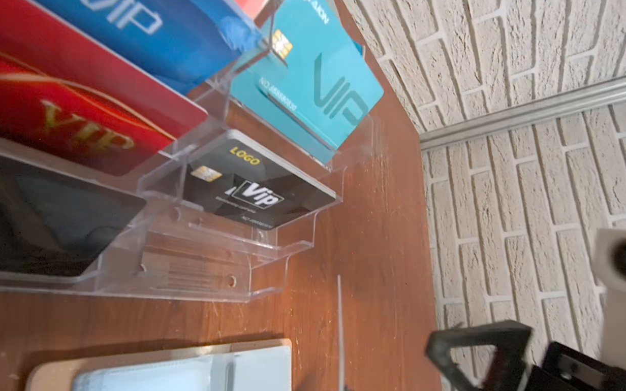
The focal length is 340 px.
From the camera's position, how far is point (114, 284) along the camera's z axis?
0.160 metres

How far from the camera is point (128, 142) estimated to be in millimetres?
132

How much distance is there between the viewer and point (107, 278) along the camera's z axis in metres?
0.158

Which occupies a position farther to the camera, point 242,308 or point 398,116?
point 398,116

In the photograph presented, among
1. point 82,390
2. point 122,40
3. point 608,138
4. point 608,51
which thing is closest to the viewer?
point 122,40

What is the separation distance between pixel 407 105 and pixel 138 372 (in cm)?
71.0

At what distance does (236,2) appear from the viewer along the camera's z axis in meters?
0.117

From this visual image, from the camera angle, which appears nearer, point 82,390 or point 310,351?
point 82,390

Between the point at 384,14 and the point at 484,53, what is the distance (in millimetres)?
210

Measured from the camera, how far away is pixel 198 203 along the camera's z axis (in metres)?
0.175

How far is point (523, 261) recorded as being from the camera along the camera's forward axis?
666 mm

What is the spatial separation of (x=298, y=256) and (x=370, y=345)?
0.173 metres

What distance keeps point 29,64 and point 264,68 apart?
0.078 metres

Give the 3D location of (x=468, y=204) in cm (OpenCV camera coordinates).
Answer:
(35.9, 2.2, 76.0)

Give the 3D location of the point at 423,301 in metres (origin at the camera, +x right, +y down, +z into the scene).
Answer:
(0.208, 0.188, 0.623)

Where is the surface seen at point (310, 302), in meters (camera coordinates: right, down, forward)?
(-0.002, 0.089, 0.301)

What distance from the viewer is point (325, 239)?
13.47 inches

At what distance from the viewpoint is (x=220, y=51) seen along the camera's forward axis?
12.8cm

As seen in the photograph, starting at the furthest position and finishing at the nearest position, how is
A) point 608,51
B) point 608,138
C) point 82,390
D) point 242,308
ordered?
1. point 608,138
2. point 608,51
3. point 242,308
4. point 82,390

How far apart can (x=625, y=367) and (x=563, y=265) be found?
55.9 centimetres

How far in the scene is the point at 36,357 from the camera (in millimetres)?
134

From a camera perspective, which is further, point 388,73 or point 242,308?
point 388,73

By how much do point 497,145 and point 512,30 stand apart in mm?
270
